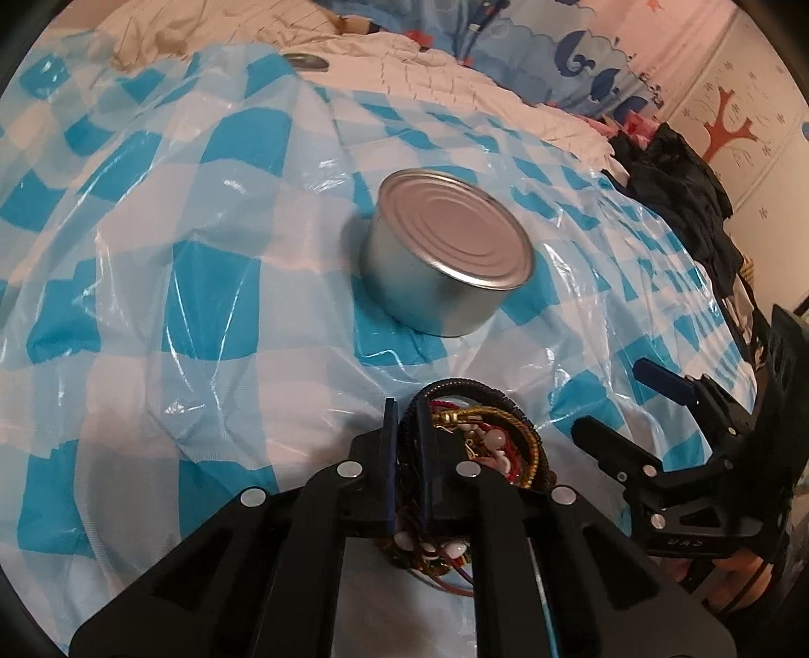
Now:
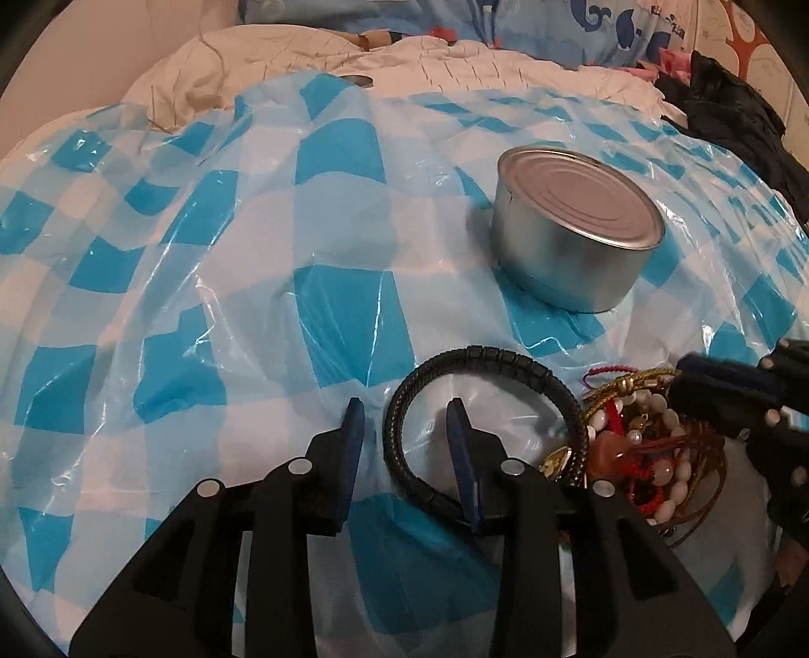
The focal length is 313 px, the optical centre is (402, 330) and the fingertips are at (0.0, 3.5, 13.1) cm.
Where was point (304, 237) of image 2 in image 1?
[191, 213]
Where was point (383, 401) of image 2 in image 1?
[227, 375]
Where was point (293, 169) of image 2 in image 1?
[204, 147]
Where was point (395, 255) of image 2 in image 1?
[268, 246]
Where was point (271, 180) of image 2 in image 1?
[183, 152]
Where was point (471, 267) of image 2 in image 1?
[334, 271]
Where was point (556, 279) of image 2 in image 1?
[407, 299]
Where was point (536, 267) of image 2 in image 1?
[391, 284]
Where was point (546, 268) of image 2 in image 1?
[399, 287]
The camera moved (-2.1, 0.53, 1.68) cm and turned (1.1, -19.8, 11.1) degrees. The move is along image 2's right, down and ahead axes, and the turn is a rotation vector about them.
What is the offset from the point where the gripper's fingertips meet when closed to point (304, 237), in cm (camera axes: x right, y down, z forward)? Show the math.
In image 1: (191, 213)
Lens distortion: too large to triangulate
Depth ≈ 13.7 cm
Right of the camera ≈ -4.6 cm
Down from the camera ≈ -4.4 cm
From the fingertips = (right, down, depth) − fingertips = (-4.6, -4.4, 13.7) − (0.0, 3.5, 13.1) = (-4.6, -7.9, 0.6) cm
Between the fingers? no
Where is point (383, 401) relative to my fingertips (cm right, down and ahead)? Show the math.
In image 1: (227, 375)
Lens distortion: too large to triangulate
Depth ≈ 12.9 cm
Right of the camera = (x − centre x) × depth / focal length = (383 − 402) × 12.9 / 313 = -0.8 cm
Down from the camera = (y − centre y) × depth / focal length = (401 − 330) × 12.9 / 313 = 2.9 cm
From the fingertips = (right, down, depth) − fingertips = (-0.8, 2.9, 12.9) − (0.0, 3.5, 13.1) = (-0.8, -0.6, -0.2) cm
Between the fingers? yes
